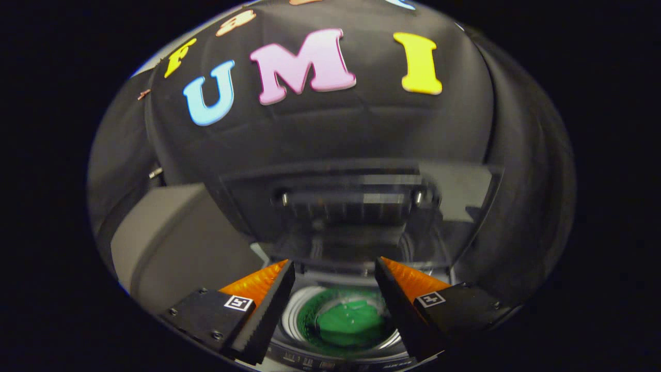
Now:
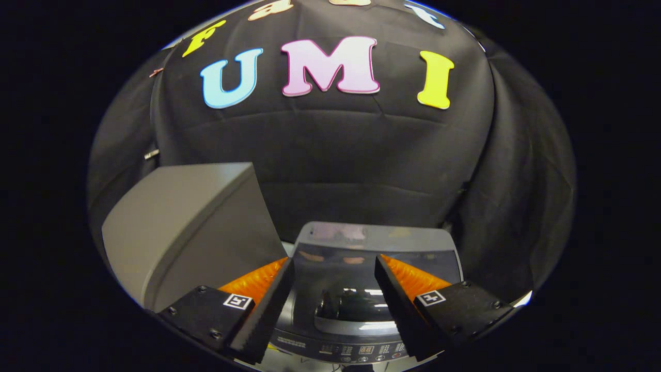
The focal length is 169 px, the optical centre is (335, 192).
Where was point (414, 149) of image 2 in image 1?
[412, 137]
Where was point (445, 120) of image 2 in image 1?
[440, 105]
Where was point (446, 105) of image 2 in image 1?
[438, 90]
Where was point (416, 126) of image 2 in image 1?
[410, 115]
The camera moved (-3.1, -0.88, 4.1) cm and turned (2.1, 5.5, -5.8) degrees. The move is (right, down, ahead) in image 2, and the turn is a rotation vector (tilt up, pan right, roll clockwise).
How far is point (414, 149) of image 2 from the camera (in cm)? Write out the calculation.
Match in image 1: (412, 137)
Lens distortion: too large to triangulate
Depth ≈ 54.0 cm
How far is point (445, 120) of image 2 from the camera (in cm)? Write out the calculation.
Match in image 1: (440, 105)
Lens distortion: too large to triangulate
Depth ≈ 45.7 cm
